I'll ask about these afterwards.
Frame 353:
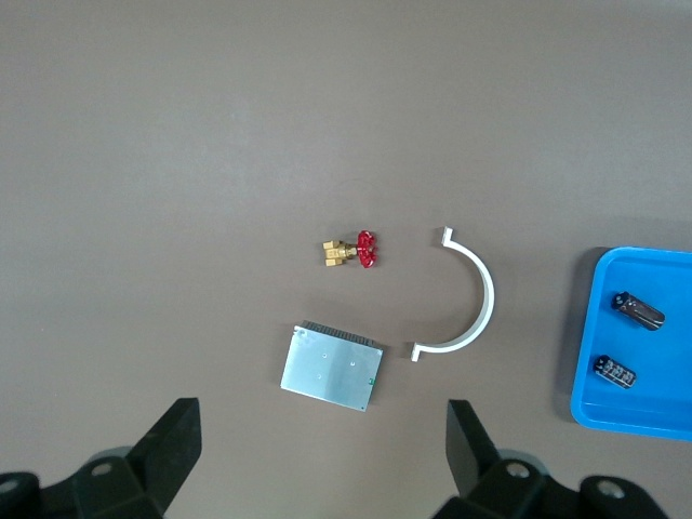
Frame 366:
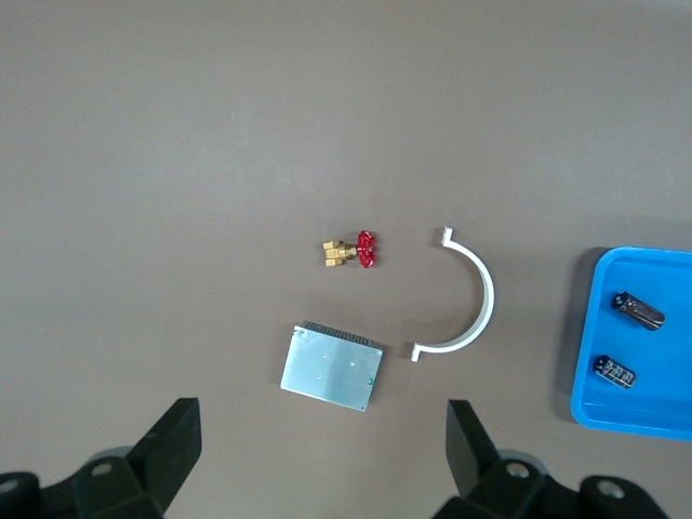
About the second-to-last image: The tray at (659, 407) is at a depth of 60.5 cm.
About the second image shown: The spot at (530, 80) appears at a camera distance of 56.5 cm.
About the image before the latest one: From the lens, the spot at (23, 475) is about 11.0 cm away.
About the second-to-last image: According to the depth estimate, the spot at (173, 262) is 63.7 cm from the camera.
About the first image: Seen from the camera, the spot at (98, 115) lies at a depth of 61.4 cm.
